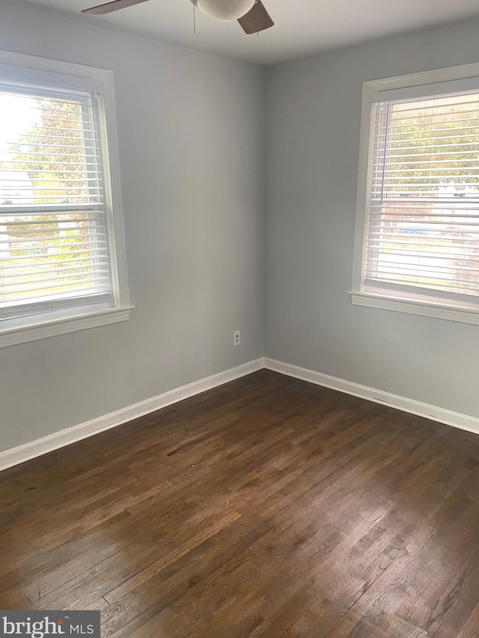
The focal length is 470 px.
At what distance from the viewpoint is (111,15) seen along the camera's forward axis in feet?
8.68

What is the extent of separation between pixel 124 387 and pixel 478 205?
2.62 metres

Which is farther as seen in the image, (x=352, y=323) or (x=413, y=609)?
(x=352, y=323)

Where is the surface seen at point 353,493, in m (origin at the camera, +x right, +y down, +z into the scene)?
(0.61, 0.94, 2.55)

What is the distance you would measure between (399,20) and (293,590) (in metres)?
3.06

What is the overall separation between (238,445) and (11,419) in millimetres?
1385

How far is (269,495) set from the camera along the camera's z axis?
2.53m

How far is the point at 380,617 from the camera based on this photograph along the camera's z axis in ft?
5.89

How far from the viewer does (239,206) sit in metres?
3.90

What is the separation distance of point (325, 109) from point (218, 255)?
1.36 metres

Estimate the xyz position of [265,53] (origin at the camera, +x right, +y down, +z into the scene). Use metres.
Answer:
(0.19, -1.93, 3.46)

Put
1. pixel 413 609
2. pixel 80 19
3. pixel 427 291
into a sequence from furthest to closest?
pixel 427 291, pixel 80 19, pixel 413 609

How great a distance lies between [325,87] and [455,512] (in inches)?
117

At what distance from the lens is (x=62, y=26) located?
8.76ft

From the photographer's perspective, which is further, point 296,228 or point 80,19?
point 296,228

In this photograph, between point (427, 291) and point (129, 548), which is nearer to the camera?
point (129, 548)

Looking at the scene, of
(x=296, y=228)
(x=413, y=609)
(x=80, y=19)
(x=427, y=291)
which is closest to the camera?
(x=413, y=609)

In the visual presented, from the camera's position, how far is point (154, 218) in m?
3.32

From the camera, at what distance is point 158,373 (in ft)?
11.7

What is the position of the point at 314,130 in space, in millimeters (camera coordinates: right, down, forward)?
(575, -1453, 3663)

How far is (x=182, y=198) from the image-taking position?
3.45 meters

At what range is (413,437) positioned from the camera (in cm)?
311

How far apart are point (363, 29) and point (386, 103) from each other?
0.50 m
